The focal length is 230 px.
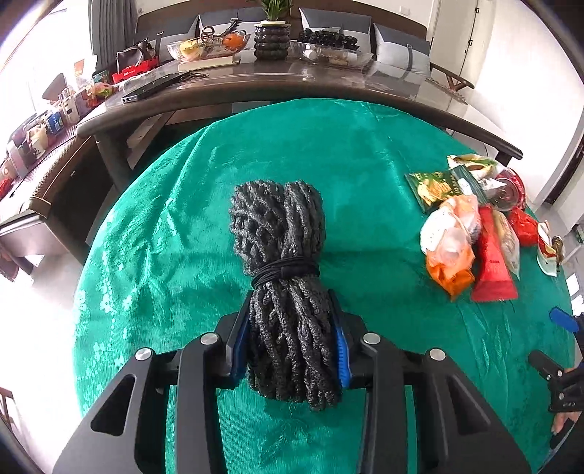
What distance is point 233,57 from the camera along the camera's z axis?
16.21 inches

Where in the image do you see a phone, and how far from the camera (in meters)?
(153, 89), 0.295 meters

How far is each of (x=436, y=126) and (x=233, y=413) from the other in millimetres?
573

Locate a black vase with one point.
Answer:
(272, 39)

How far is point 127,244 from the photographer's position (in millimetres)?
140

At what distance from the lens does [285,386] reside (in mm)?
78

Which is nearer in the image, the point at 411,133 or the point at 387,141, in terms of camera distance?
the point at 387,141

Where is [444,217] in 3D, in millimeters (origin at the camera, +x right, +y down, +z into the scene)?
(117, -20, 142)

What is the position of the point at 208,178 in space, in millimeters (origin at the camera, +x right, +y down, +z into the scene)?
(-75, -60, 188)

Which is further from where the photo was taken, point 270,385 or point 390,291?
point 390,291

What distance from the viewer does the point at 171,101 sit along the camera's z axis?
0.295 metres

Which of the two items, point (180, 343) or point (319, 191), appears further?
point (319, 191)

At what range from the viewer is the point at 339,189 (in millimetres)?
190

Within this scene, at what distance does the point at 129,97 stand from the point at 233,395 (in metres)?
0.498

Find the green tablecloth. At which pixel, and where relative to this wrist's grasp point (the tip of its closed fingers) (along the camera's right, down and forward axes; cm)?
(182, 218), offset (-8.4, -5.5, 2.7)

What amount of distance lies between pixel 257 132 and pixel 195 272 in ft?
0.612

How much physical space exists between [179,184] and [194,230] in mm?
60

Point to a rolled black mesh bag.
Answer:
[281,233]

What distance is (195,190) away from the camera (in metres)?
0.177

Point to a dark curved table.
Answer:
[274,87]

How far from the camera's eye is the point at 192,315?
11.8 cm

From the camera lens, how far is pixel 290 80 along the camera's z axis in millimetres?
318
